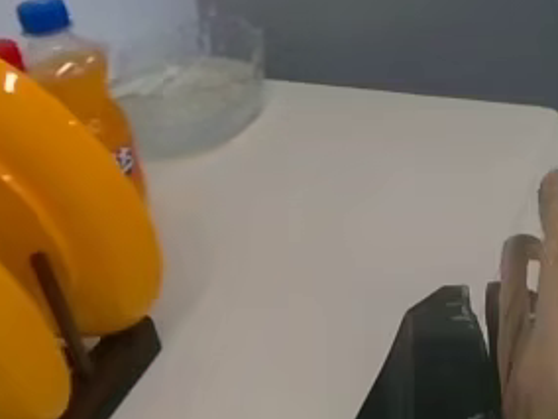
the point at x=59, y=134 depth value - 349 mm
camera distance difference the point at x=79, y=235 vs the handle at x=543, y=355 - 302 mm
the point at x=500, y=416 compared to the point at x=211, y=307, nearer - the point at x=500, y=416
the point at x=57, y=28 observed depth - 483 mm
camera-to-point at x=48, y=205 distance - 363 mm
camera-to-point at x=32, y=107 distance - 344 mm
Euclidean the point at x=59, y=134–the handle at x=543, y=355 - 305 mm
